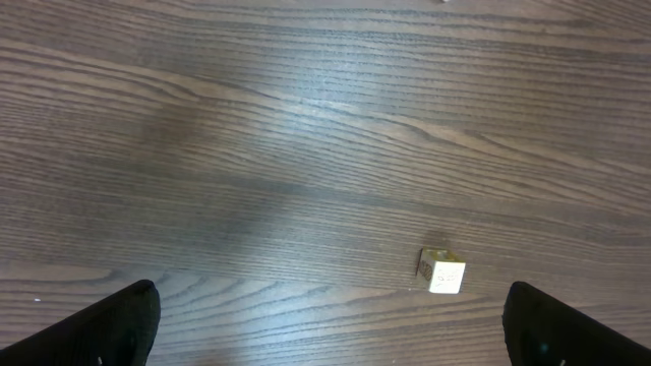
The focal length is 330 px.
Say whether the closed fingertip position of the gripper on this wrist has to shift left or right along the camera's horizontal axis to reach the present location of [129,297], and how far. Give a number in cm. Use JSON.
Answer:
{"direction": "left", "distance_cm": 4.7}

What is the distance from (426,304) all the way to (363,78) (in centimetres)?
23.0

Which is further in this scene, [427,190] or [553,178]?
[553,178]

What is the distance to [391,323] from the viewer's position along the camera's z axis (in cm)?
33.2

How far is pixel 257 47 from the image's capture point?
9.92 inches

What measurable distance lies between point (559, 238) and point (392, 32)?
0.282 meters

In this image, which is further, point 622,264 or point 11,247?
point 622,264

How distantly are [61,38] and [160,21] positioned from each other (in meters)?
0.066

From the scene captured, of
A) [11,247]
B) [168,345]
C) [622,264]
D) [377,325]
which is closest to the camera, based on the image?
[11,247]

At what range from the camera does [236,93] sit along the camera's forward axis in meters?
0.256

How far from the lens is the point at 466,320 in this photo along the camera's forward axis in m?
0.351

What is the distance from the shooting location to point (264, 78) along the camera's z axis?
258mm

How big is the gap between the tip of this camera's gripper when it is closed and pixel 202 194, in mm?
201

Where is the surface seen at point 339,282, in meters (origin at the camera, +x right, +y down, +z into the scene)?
(0.011, 0.092, 0.310)

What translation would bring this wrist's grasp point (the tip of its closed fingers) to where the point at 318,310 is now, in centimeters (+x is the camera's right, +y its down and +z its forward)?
(-0.7, 8.6, 21.7)

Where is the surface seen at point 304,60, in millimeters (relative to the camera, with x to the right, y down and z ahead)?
(-18, -98, 261)

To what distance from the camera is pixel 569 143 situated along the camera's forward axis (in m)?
0.328

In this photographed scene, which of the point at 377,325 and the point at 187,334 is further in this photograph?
the point at 377,325

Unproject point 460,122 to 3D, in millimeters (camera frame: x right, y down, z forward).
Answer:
(121, -56, 299)

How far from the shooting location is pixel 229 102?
0.840 ft

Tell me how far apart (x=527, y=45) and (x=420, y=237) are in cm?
20.1

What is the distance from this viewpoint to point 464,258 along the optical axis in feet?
1.092

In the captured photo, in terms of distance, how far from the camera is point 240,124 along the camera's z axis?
261mm

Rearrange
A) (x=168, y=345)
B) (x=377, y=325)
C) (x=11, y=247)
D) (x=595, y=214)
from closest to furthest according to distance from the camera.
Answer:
(x=11, y=247), (x=168, y=345), (x=377, y=325), (x=595, y=214)

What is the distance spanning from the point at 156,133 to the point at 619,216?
0.474 metres

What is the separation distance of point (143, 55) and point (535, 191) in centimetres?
37.1

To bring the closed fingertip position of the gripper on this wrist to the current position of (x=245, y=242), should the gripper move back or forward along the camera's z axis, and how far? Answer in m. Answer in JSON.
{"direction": "forward", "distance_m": 0.188}
